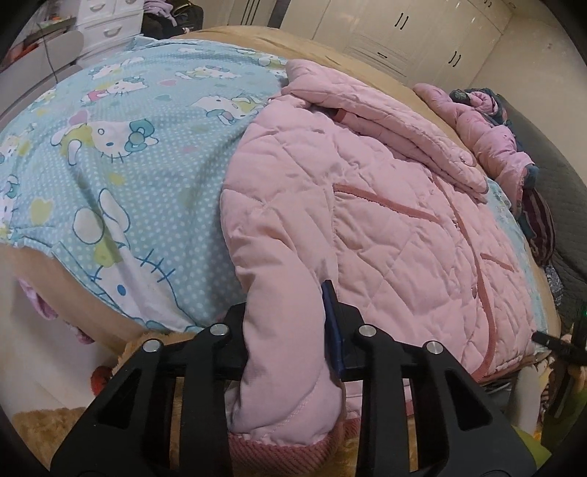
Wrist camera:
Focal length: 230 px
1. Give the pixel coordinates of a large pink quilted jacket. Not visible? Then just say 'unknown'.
column 385, row 205
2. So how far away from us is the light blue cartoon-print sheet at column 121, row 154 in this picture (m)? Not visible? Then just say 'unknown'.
About 0.153 meters
